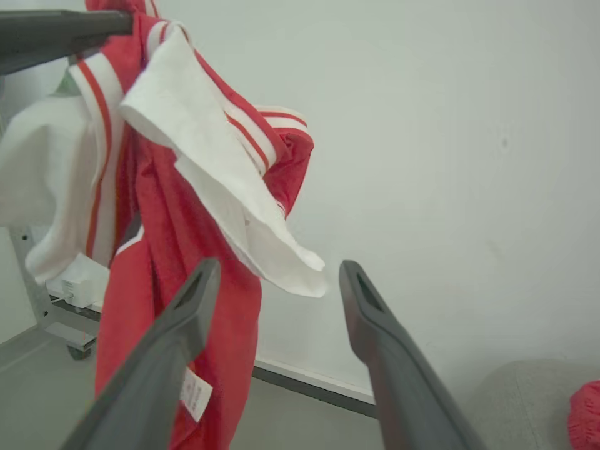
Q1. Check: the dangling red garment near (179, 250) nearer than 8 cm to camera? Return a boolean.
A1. False

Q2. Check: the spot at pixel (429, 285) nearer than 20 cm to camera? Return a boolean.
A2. False

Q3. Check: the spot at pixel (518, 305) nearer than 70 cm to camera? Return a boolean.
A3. True

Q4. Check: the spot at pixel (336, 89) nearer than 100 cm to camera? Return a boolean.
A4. True

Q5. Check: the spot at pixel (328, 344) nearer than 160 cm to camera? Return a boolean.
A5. True

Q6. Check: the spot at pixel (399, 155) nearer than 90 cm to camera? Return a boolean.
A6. True

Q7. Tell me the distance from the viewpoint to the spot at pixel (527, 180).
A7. Approx. 45.7 cm

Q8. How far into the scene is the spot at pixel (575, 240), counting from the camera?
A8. Approx. 45.3 cm

